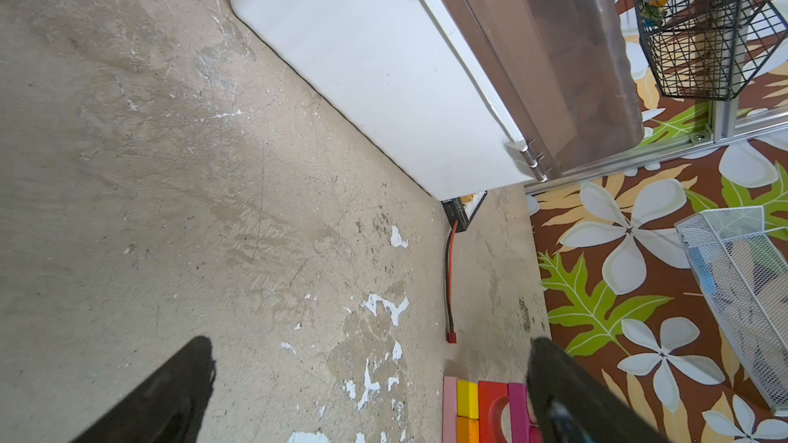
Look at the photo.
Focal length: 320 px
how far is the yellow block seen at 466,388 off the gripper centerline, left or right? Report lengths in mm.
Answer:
96 to the right
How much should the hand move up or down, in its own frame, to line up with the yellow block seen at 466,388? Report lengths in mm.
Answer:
227 down
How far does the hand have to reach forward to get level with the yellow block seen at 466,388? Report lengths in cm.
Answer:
13.1
